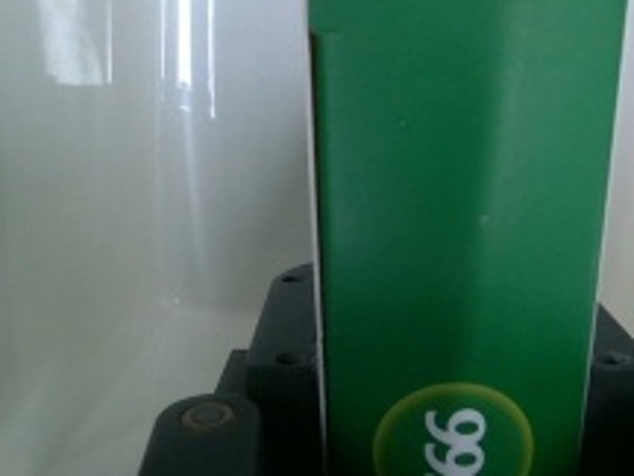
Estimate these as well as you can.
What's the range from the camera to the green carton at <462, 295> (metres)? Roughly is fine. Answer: 0.06
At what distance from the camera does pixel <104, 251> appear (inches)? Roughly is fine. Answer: 9
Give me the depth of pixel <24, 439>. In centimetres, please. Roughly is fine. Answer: 14
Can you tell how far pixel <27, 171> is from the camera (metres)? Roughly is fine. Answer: 0.16
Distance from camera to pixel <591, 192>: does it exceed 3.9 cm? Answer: yes
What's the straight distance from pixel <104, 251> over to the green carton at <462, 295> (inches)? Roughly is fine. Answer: 7
